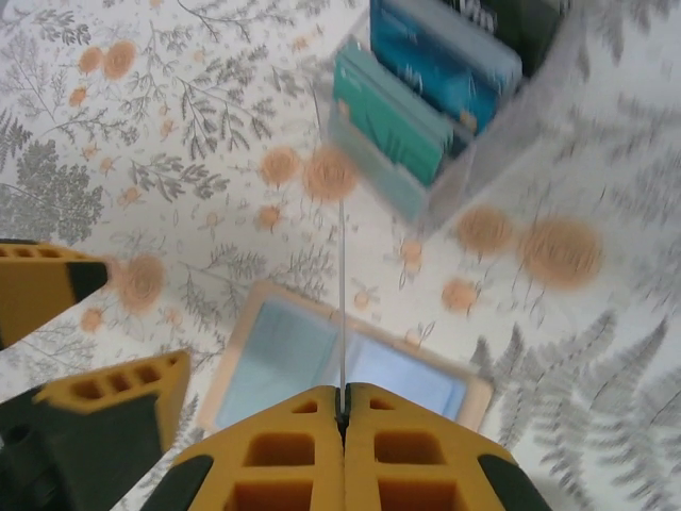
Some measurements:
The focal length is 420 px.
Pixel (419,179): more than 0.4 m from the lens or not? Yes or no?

No

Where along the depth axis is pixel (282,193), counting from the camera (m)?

0.29 m

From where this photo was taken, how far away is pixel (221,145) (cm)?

32 cm

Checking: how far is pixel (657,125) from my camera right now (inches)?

9 in

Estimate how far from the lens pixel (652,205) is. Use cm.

21 cm

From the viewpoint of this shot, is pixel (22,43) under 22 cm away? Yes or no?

No

